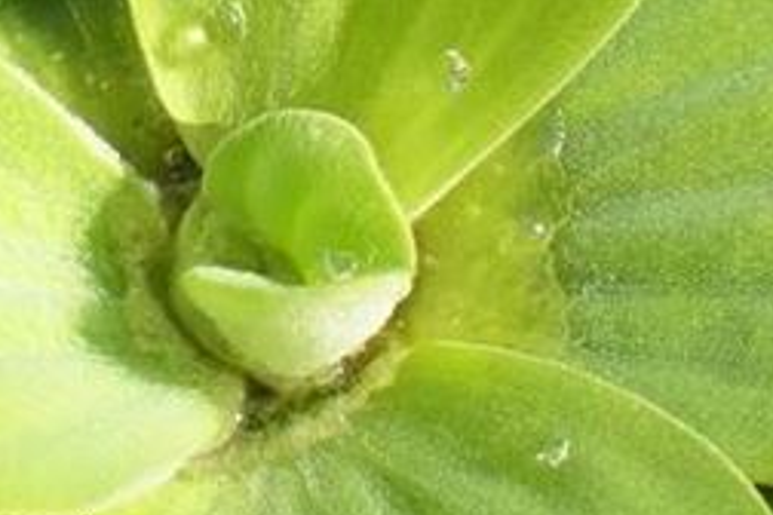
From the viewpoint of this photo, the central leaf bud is 17.1 centimeters away.
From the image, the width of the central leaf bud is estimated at 1.4 centimeters.
